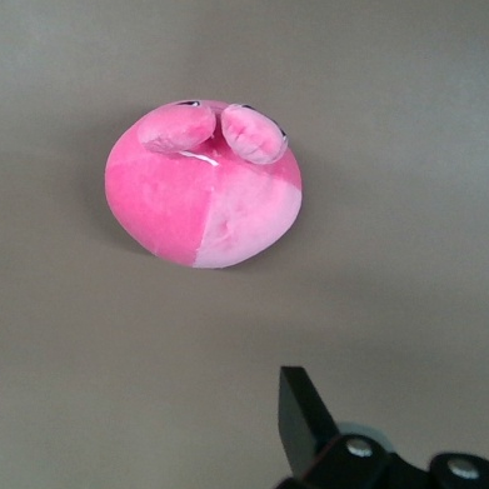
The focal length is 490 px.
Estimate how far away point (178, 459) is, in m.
0.589
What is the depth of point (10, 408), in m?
0.590
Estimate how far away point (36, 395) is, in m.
0.586
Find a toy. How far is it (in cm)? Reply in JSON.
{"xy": [203, 180], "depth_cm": 39.6}
